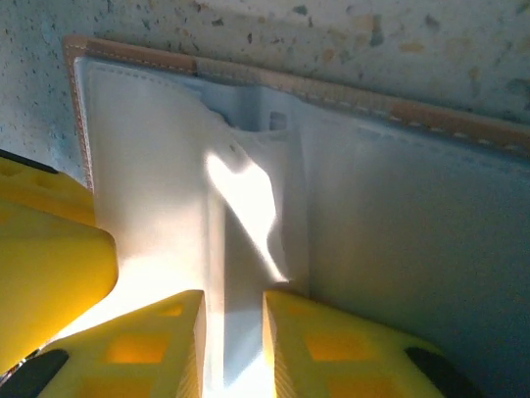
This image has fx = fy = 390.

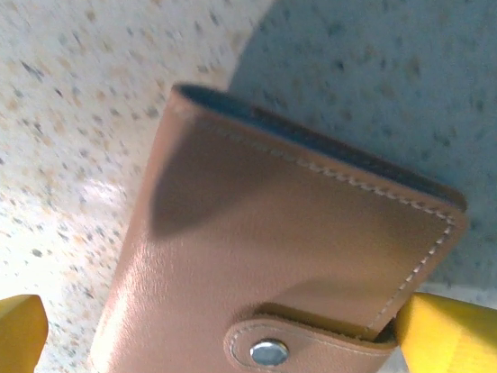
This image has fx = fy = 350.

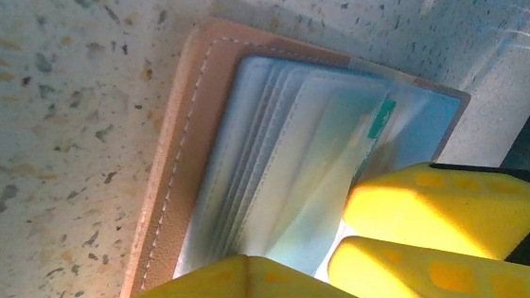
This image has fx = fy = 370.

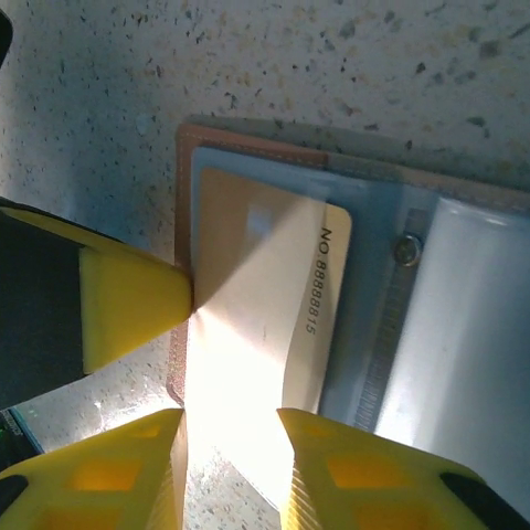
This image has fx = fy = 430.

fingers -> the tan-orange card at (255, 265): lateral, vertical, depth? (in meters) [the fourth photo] In gripper coordinates, the offset from the fingertips to the tan-orange card at (255, 265) is 0.007m right, 0.019m up and 0.042m forward.
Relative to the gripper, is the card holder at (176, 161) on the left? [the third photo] Yes.
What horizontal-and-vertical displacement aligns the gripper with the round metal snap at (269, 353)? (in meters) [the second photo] In its own frame, the gripper should go toward the round metal snap at (269, 353) by 0.013m right and 0.009m down.
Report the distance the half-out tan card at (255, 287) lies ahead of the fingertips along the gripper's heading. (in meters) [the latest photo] The forward distance from the fingertips along the gripper's axis to the half-out tan card at (255, 287) is 0.041m.
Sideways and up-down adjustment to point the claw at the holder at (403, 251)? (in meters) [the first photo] Aligning the claw with the holder at (403, 251) in the gripper frame takes 0.028m right and 0.031m up.
